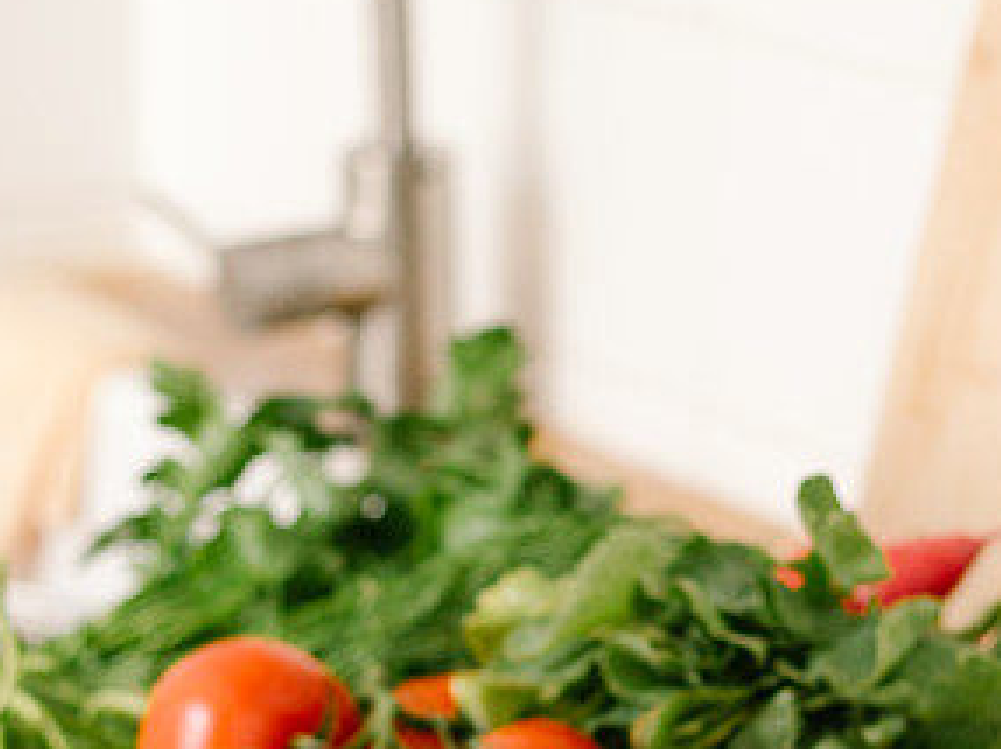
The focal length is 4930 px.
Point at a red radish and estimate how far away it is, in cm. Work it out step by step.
Location: (908, 568)
Opposite edges: (782, 586), (995, 537)
Size in pixels = √((995 − 782)² + (586 − 537)²) = 219 px
Physical size ≈ 6.8 cm
Depth = focal length × physical size ÷ size in pixels = 4930 × 6.8 ÷ 219 = 153.1 cm
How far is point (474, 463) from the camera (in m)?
1.628
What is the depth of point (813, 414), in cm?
186.5
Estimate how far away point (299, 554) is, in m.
1.622
